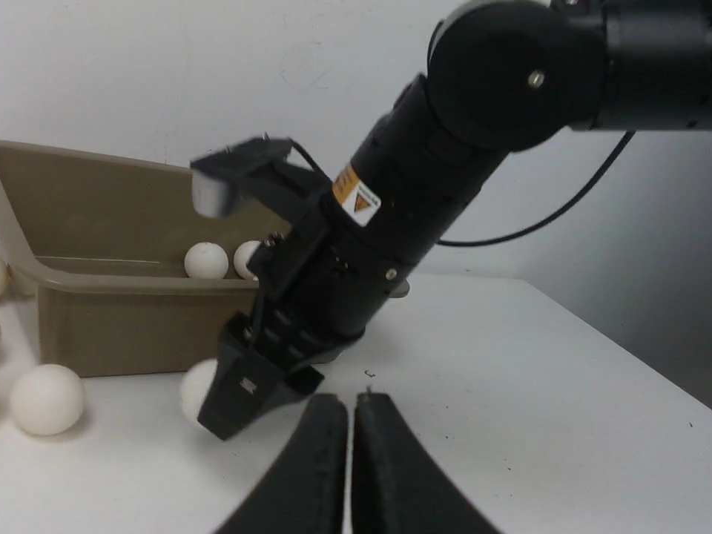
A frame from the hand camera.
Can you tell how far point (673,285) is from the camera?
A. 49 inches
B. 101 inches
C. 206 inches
A

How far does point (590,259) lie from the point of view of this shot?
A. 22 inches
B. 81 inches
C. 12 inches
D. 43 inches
D

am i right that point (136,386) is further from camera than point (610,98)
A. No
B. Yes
B

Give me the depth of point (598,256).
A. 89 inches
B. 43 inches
B

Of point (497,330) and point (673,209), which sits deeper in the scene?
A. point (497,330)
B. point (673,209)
B

